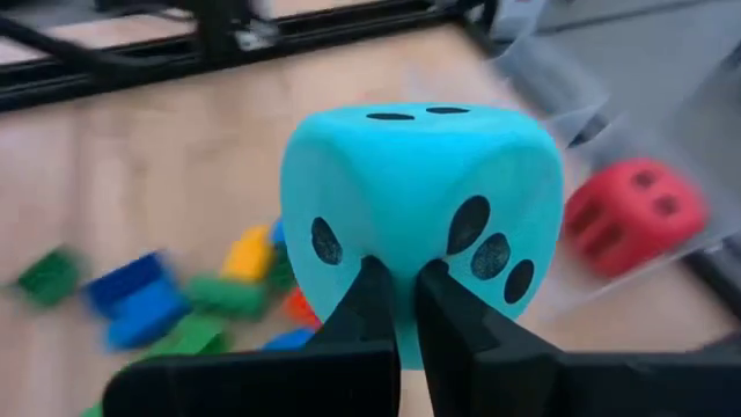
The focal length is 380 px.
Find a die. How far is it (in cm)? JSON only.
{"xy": [637, 210], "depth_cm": 29.4}
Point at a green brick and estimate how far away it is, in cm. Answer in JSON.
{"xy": [48, 282], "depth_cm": 31.2}
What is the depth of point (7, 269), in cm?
33.6
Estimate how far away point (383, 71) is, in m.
0.52
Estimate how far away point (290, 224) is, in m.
0.14
